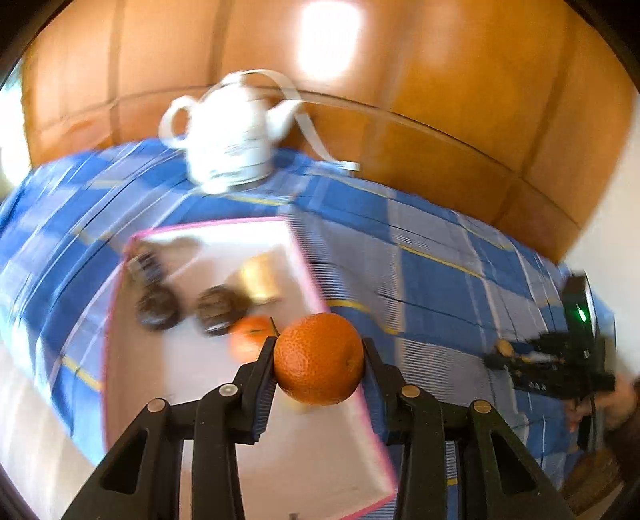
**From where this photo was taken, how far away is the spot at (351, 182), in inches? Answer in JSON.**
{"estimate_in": 18}

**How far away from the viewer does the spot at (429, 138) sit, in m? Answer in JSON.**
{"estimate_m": 0.43}

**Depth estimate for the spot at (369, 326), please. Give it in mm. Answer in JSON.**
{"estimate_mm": 218}

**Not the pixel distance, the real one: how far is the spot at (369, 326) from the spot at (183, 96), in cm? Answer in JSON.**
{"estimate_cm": 66}

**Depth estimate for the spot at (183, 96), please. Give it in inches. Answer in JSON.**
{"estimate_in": 16}

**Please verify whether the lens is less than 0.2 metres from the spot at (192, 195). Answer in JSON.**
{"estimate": false}

